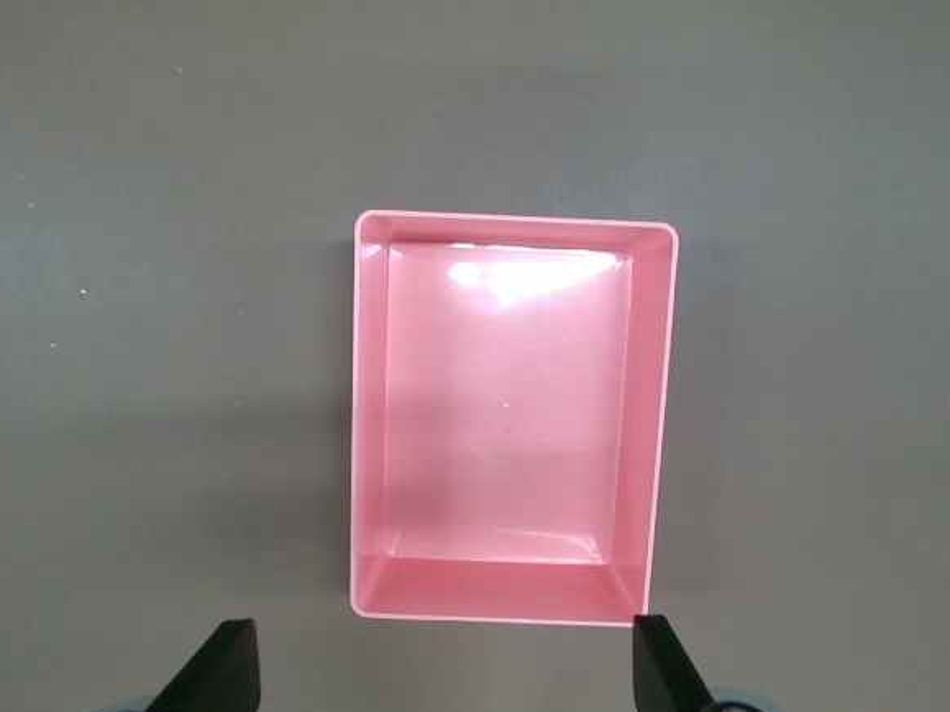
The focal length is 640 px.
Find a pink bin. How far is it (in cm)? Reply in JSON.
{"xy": [511, 335], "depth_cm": 57.9}
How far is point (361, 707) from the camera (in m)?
0.631
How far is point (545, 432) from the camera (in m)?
0.593
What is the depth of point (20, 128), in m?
0.549
